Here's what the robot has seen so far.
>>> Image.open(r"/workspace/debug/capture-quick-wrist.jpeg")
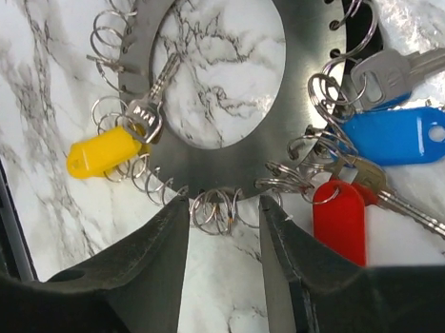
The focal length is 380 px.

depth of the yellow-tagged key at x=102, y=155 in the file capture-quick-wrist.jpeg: 22 centimetres
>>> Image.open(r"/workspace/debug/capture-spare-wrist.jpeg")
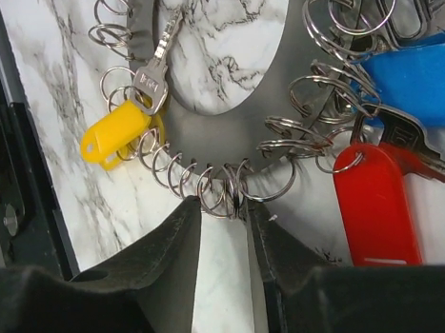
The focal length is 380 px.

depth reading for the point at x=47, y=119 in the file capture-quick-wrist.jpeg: 27 centimetres
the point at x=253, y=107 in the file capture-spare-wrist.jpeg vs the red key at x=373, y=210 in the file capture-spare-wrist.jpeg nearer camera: the red key at x=373, y=210 in the file capture-spare-wrist.jpeg
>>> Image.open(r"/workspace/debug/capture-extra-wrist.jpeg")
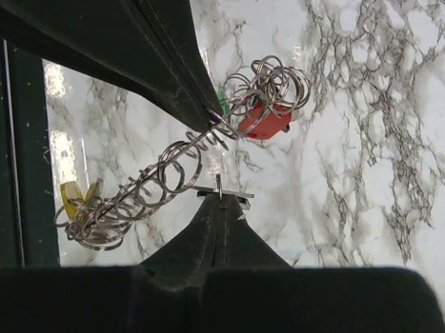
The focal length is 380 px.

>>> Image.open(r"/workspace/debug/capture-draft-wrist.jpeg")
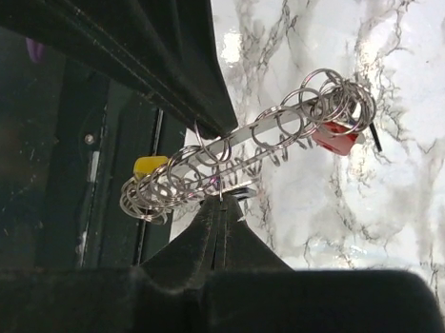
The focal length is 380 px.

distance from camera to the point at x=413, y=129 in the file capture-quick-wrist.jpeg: 14 centimetres
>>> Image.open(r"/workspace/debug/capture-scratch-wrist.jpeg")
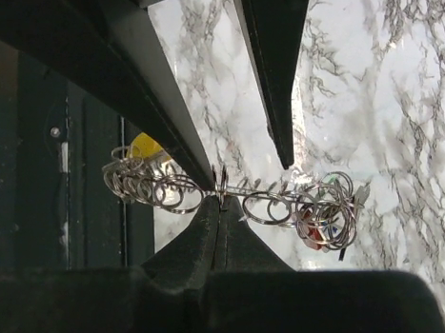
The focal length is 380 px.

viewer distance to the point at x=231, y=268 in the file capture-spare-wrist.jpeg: 17 centimetres
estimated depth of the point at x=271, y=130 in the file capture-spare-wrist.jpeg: 14 centimetres
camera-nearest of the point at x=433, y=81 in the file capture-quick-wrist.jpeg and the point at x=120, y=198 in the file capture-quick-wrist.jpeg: the point at x=433, y=81 in the file capture-quick-wrist.jpeg
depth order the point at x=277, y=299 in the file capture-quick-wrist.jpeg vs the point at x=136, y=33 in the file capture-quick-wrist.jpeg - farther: the point at x=136, y=33 in the file capture-quick-wrist.jpeg
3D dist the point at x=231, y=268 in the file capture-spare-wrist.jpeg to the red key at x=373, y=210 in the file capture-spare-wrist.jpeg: 8 centimetres
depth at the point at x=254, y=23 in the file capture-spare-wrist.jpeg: 15 centimetres
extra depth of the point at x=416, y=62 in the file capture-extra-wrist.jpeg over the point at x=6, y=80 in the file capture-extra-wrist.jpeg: 7 centimetres
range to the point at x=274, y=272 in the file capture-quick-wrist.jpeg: 10 centimetres
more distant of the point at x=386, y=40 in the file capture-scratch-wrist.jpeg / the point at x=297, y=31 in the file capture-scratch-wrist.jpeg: the point at x=386, y=40 in the file capture-scratch-wrist.jpeg
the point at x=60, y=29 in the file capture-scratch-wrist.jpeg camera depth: 8 centimetres
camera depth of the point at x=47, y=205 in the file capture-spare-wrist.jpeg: 33 centimetres
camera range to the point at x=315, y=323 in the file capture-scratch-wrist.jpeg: 3 centimetres
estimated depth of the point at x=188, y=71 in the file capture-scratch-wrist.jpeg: 45 centimetres
